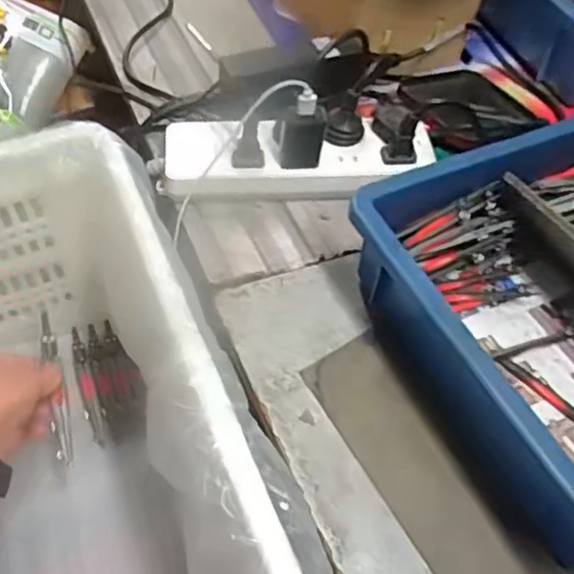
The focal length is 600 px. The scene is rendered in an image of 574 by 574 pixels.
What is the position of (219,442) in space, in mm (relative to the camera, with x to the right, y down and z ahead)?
(-35, 80, 295)

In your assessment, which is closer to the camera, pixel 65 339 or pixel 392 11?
pixel 65 339

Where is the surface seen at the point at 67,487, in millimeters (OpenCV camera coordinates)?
(-185, 169, 468)

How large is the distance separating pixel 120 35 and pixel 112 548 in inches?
21.23

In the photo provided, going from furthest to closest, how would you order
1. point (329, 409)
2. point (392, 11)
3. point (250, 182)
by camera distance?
point (392, 11), point (250, 182), point (329, 409)

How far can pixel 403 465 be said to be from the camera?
0.395m

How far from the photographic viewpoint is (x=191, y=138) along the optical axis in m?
0.554

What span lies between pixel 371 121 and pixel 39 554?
45.6 cm

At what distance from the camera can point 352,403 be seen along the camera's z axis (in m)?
0.424

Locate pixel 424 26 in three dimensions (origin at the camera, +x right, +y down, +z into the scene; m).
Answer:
(0.123, -0.240, 0.644)

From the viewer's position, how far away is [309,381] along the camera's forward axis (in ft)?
1.424

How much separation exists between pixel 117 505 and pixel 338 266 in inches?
10.58

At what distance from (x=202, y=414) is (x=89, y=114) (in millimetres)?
604

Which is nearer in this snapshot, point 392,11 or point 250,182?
point 250,182

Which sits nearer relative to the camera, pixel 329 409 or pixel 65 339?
pixel 329 409

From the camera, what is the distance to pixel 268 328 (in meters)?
0.462

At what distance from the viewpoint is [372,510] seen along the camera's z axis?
378 millimetres

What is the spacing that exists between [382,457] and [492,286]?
0.172 m

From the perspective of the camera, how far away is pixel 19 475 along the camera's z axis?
18.23 inches

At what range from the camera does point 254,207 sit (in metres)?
0.533

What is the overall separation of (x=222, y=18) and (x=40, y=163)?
0.378m

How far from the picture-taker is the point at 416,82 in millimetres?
644

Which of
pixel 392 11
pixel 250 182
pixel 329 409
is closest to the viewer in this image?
pixel 329 409
